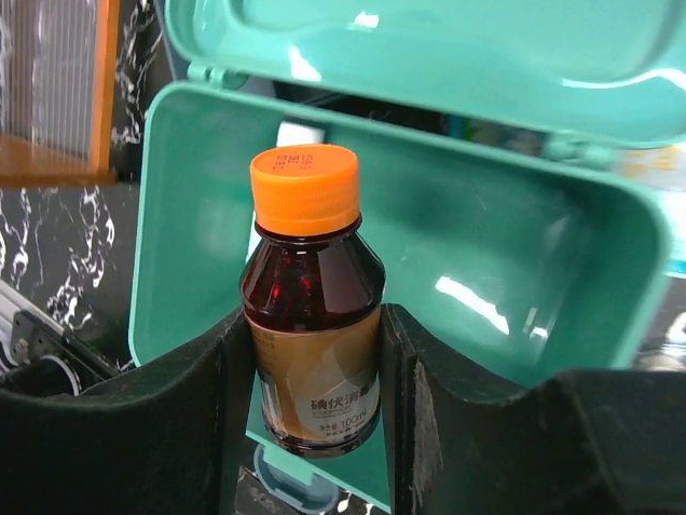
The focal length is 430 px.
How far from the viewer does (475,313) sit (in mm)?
276

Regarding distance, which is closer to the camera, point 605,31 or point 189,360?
point 189,360

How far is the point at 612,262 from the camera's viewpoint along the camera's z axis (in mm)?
177

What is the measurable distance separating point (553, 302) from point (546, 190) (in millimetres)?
67

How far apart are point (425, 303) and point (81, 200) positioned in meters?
0.344

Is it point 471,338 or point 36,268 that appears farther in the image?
point 36,268

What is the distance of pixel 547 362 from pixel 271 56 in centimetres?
22.3

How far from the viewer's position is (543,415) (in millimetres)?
42

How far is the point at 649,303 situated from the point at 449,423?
0.104 metres

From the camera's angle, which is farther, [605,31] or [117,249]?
[117,249]

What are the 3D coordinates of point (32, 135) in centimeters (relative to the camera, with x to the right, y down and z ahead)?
(-30.8, -12.1, 41.7)

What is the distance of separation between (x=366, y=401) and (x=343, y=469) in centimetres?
8.0

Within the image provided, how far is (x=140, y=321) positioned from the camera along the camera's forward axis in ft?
0.745

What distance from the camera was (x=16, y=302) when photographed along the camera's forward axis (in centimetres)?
48.6

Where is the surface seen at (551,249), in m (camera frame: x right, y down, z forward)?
(0.123, -0.004, 0.250)

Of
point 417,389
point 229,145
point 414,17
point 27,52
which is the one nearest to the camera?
point 417,389

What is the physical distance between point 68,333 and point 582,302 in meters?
0.488

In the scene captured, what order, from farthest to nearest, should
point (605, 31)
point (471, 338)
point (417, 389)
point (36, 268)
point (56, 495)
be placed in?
point (36, 268)
point (471, 338)
point (605, 31)
point (417, 389)
point (56, 495)

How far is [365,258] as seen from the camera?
119mm

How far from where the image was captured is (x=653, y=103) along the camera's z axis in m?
0.132

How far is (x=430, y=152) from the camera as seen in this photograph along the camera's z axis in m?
0.266

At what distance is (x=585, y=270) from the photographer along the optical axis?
233 mm

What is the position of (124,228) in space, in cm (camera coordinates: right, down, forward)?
(-20.3, -2.7, 39.1)
